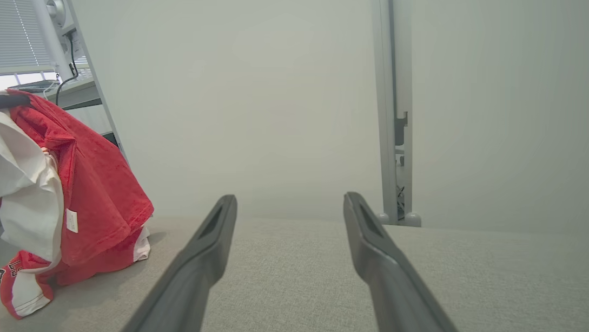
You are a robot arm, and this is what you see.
[request] which is nearer, the lot @ (91, 178) or the spot at (222, 22)
[reply] the lot @ (91, 178)
[request] What margin of depth does the spot at (403, 175) have over the spot at (315, 277)?
[reply] 32.1 centimeters
[request] What distance separates the spot at (534, 152) from the camera?
[reply] 52.0 centimeters
[request] distance from the spot at (334, 199) to the lot @ (91, 178)?
[reply] 54.3 centimeters
[request] From where this photo was taken, how far away is the spot at (314, 11)?
[reply] 57.5 centimeters
